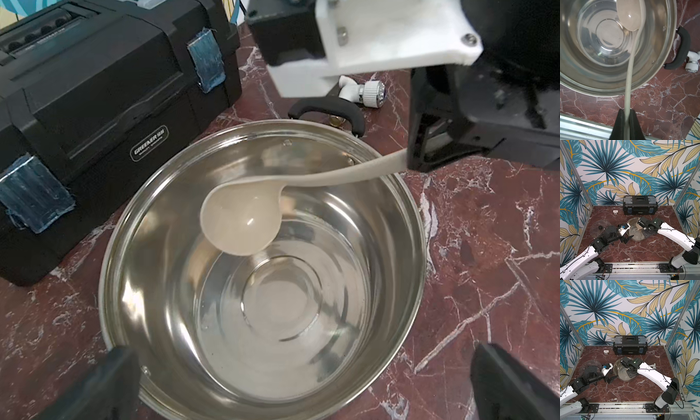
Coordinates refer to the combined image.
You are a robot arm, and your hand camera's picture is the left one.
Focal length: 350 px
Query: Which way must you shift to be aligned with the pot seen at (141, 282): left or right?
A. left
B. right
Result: A
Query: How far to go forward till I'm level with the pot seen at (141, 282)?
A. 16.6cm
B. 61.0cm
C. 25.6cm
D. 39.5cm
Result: A
